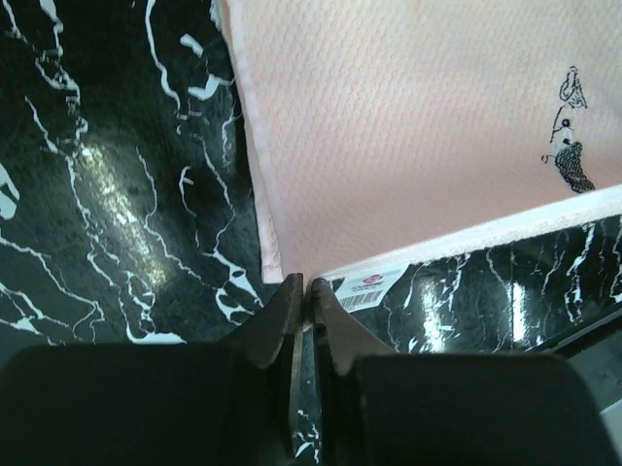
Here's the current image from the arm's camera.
Along the gripper's pointing direction, the towel near (x=422, y=130) lies ahead of the fingertips by ten centimetres.
The lateral correction needed for the towel near (x=422, y=130) is to the right.
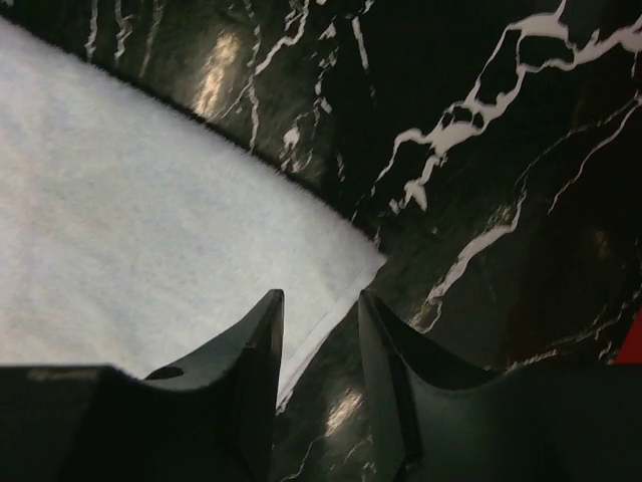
Along the gripper's pointing direction, the towel near (x=145, y=231) lies ahead of the fingertips by five centimetres.
The lateral correction needed for the towel near (x=145, y=231) is to the left.
